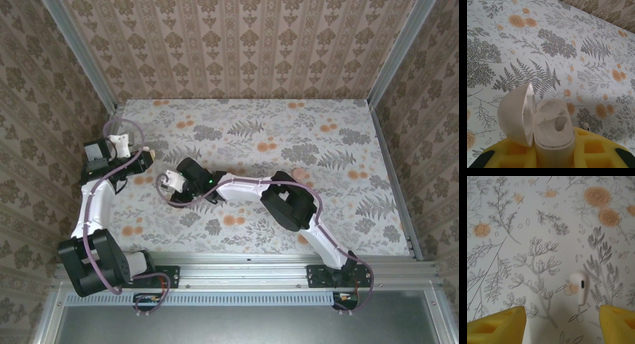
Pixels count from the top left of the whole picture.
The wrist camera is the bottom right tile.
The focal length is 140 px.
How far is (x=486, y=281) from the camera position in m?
0.150

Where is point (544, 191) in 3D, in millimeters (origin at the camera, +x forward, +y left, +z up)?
(201, 9, 101)

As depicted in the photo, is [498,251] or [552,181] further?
[552,181]

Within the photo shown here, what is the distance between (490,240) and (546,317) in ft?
0.367

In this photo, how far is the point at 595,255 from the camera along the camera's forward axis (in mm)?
153

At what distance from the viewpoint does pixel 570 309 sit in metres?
0.132

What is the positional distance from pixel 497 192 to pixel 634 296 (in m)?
0.224

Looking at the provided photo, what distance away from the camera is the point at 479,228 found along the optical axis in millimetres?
180

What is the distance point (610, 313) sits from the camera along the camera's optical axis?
0.074 meters

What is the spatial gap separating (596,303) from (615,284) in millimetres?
30

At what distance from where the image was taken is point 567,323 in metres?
0.127

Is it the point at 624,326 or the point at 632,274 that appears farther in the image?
the point at 632,274

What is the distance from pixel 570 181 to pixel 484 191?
13.1 centimetres

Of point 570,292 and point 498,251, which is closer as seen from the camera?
point 570,292

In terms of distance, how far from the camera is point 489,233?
0.176 m

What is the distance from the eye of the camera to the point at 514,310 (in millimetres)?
84

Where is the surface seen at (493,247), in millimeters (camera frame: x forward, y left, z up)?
(167, 68, 15)

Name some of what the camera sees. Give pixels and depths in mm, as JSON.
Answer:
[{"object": "matte floral tablecloth", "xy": [518, 228], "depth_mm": 176}]
